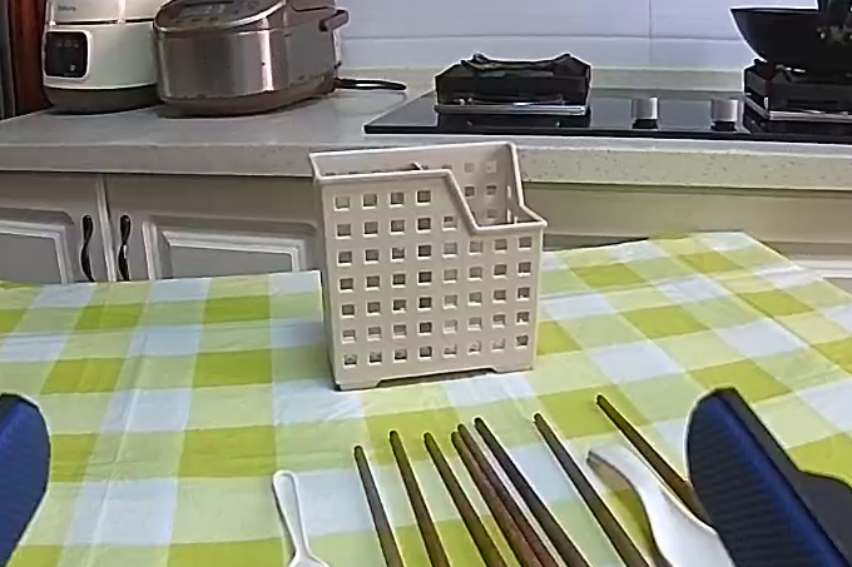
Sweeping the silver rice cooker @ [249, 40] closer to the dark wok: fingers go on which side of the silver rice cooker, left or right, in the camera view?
left
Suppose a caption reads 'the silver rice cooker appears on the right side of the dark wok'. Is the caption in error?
yes
